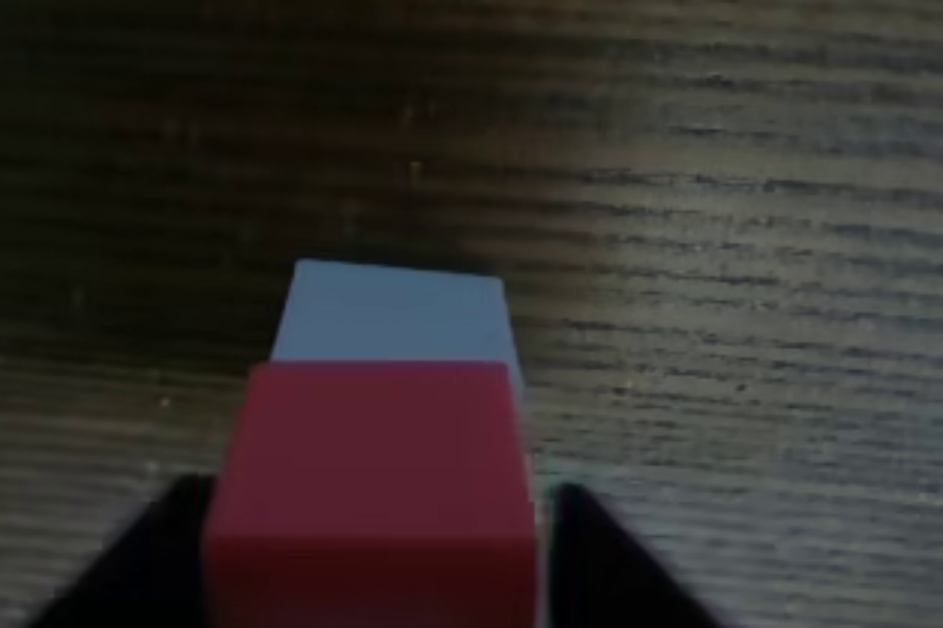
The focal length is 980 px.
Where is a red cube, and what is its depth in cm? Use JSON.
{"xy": [373, 518], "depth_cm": 7.1}
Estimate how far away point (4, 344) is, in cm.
12.8
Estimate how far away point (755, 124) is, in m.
0.116
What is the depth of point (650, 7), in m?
0.112
